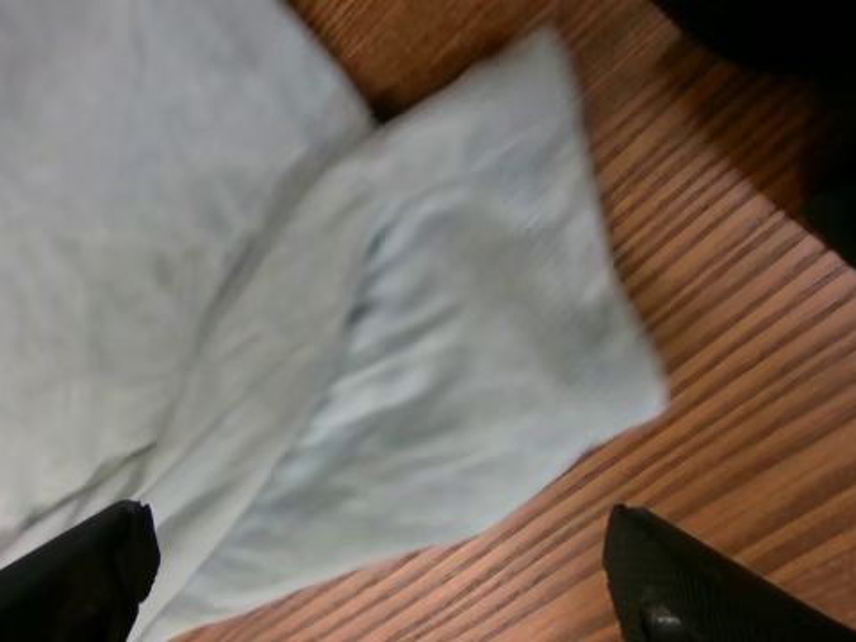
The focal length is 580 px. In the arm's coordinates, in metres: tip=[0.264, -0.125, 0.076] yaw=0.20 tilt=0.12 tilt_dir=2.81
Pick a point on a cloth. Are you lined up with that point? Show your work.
Cloth: at (200, 312)
Where the gripper would land: (411, 331)
Error right in the picture ≈ -0.067 m
Error up in the picture ≈ 0.003 m
Picture right, in the arm's axes = (cos(yaw), sin(yaw)) = (cos(0.20), sin(0.20)) = (0.980, 0.199)
Picture up, in the arm's axes = (-sin(yaw), cos(yaw)) = (-0.199, 0.980)
Move = error right × picture right + error up × picture up = -0.067 × (0.980, 0.199) + 0.003 × (-0.199, 0.980) = (-0.066, -0.010) m
New position = tip + move = (0.264, -0.125) + (-0.066, -0.010) = (0.198, -0.135) m
Distance to move = √((-0.066)² + (-0.010)²) = 0.067 m
Lined up (within 0.02 m)? 0.067 ≥ 0.02, so no
